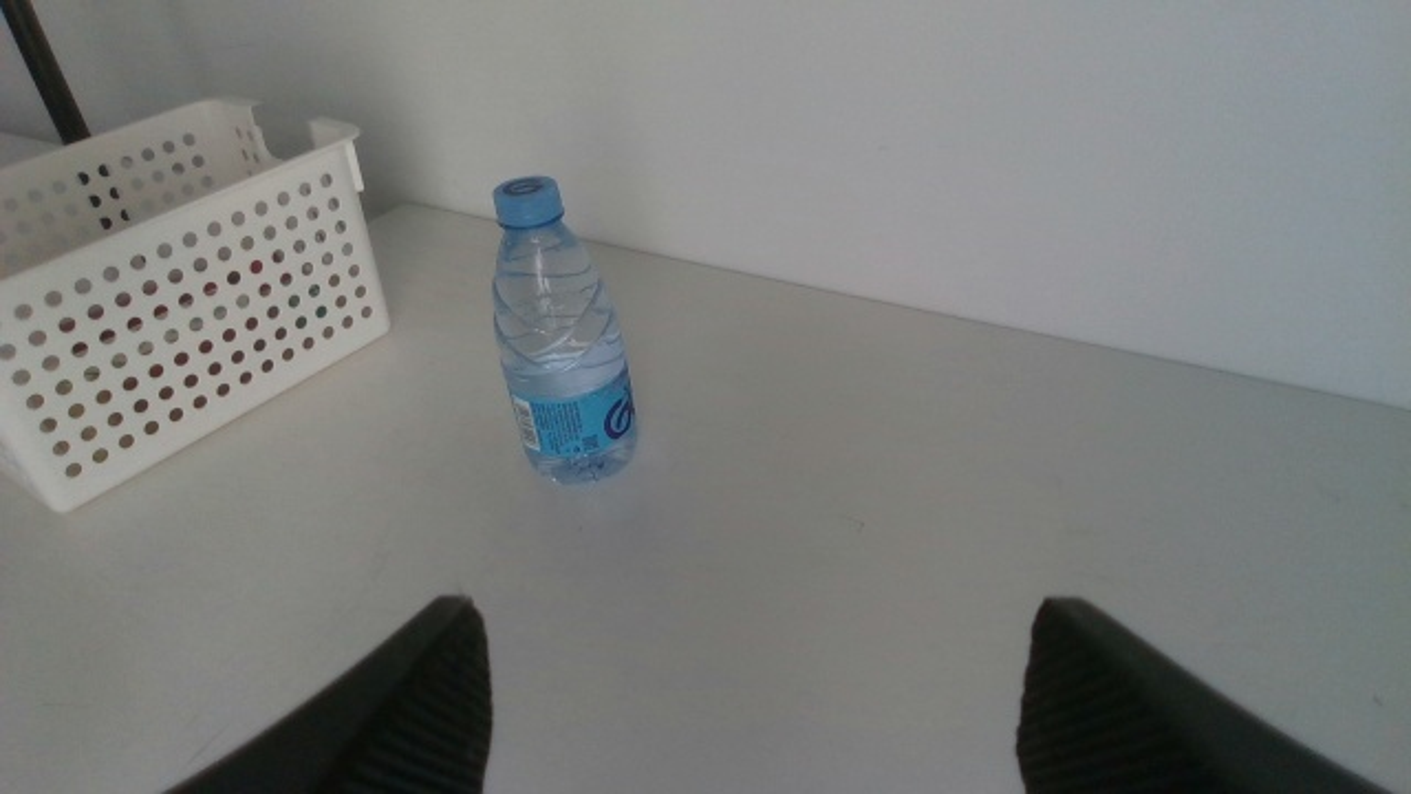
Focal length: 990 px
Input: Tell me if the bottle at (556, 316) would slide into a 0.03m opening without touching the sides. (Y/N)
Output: N.
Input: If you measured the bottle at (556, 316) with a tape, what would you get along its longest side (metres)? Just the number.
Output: 0.163
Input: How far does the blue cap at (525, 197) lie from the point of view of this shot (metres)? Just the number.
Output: 0.473
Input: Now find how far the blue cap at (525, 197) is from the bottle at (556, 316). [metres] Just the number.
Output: 0.060
